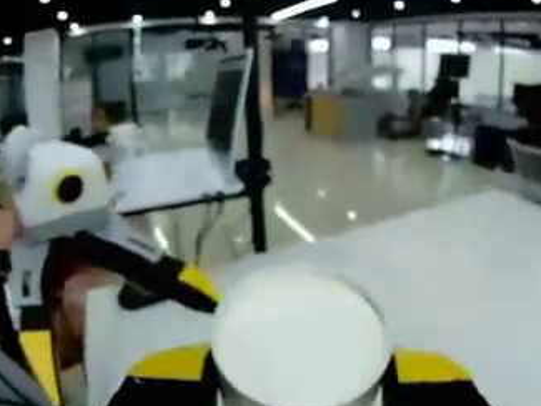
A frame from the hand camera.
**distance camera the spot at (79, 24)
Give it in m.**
Depth: 4.77 meters.

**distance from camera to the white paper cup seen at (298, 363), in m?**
0.09 meters or so.

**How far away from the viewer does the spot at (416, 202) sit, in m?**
I'd say 3.04 meters.

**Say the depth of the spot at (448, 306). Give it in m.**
Close to 0.50 meters.

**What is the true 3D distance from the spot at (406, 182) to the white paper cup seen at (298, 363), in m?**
Roughly 3.76 meters.

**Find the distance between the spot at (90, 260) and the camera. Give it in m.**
Estimated at 0.26 meters.

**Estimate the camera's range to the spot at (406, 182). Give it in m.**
3.55 meters or so.

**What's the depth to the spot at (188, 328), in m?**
The depth is 0.50 meters.

